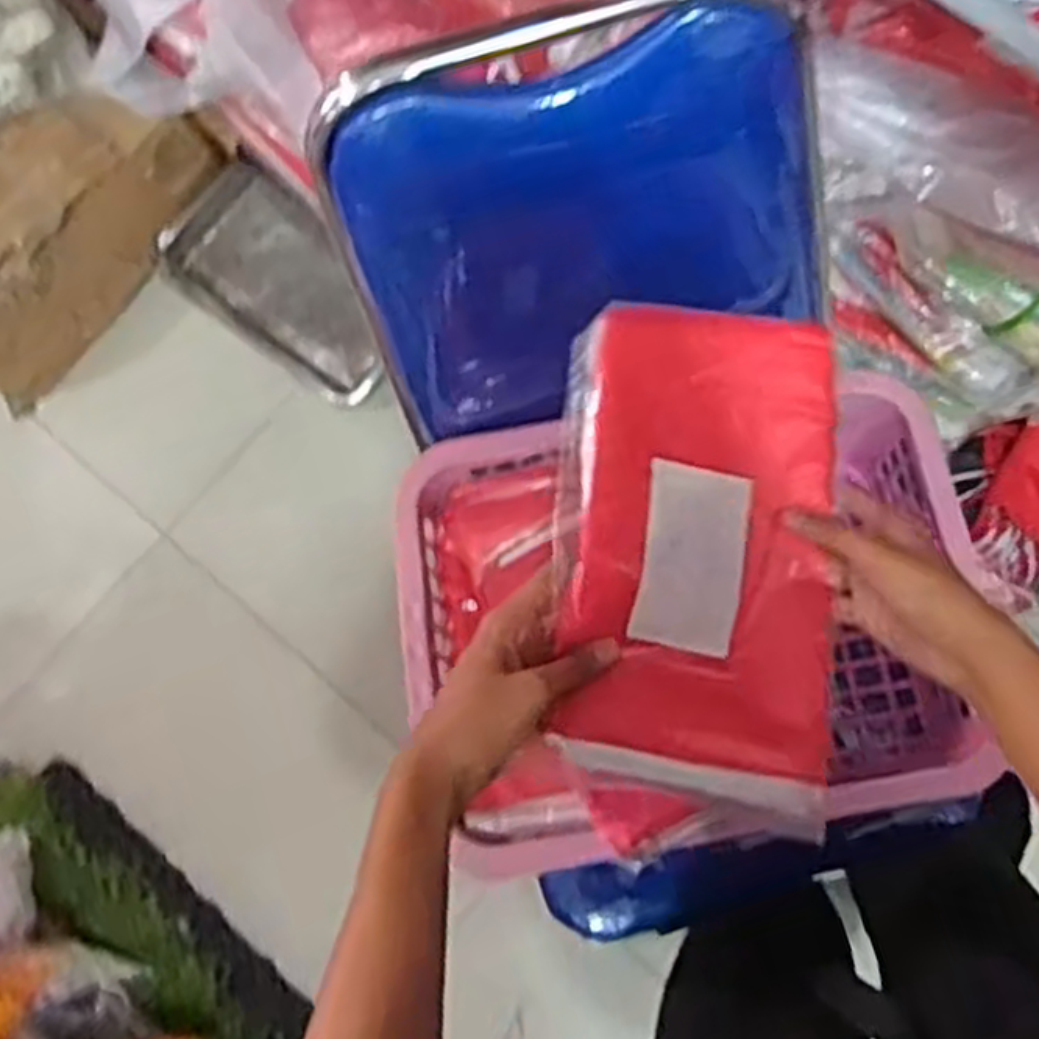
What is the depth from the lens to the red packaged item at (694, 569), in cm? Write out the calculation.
Edge pixels: (707, 310), (690, 804)
Real size across the view ~ 26.5 cm
Size in the image = sqrt((707 - 690)**2 + (804 - 310)**2) = 494 px
Focal length ~ 1110 px
Depth = focal length * real size / size in the image = 1110 * 26.5 / 494 = 59.5 cm
